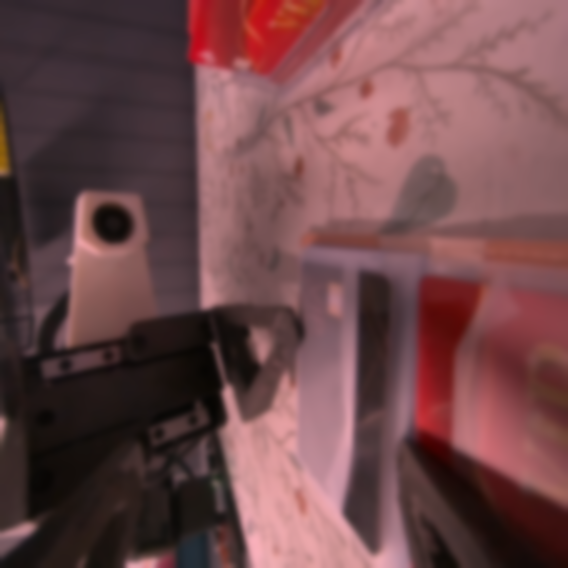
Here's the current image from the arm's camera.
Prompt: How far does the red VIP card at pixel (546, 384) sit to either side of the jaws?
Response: right: 0.057 m

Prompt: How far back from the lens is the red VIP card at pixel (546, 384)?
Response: 0.065 m

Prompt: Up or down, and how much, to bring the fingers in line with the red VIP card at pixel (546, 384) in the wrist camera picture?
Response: up: 0.040 m

